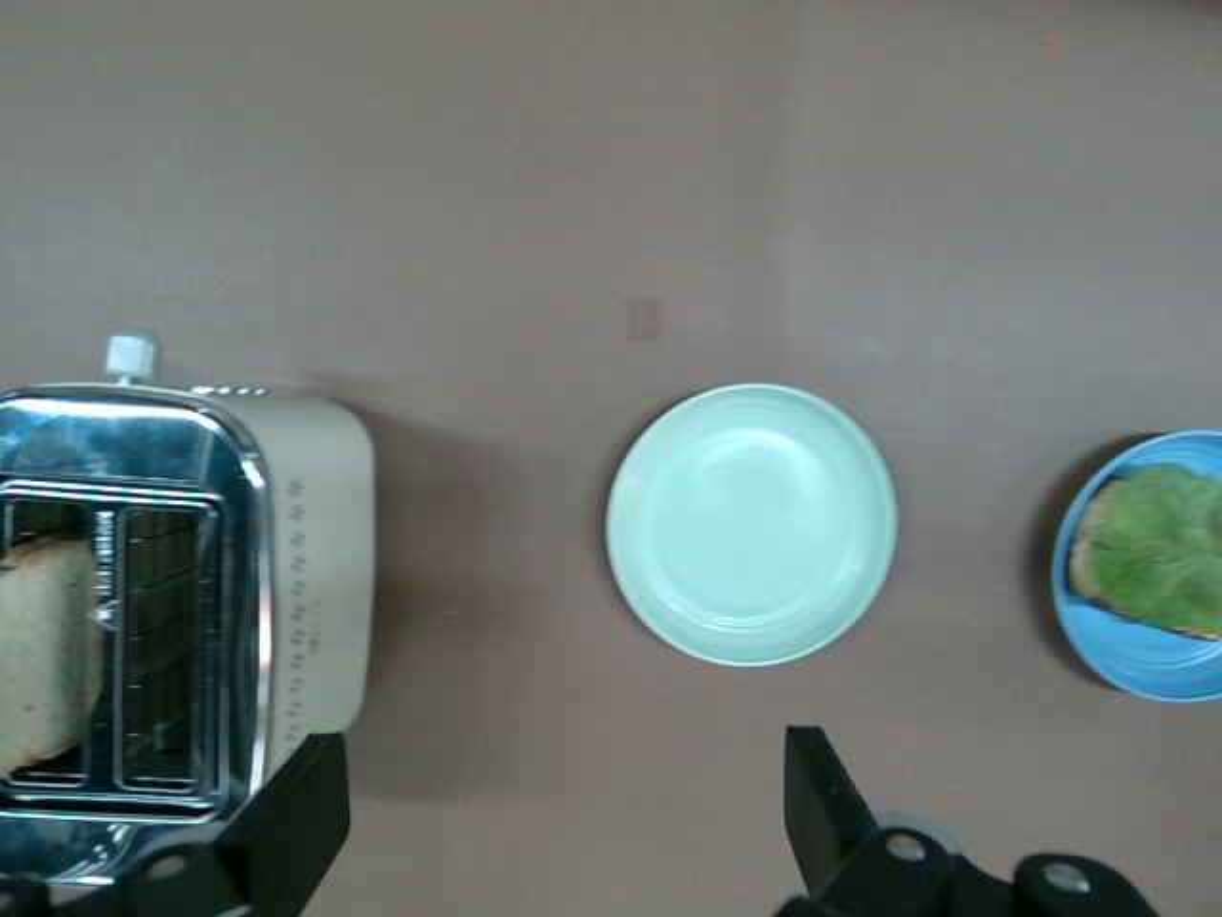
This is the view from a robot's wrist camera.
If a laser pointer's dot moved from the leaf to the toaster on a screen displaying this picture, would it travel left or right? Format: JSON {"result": "left"}
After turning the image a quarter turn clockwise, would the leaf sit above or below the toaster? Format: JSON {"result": "below"}
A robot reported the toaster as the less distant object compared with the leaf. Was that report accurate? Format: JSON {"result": "yes"}
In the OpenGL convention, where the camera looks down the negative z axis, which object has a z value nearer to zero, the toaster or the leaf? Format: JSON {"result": "the toaster"}
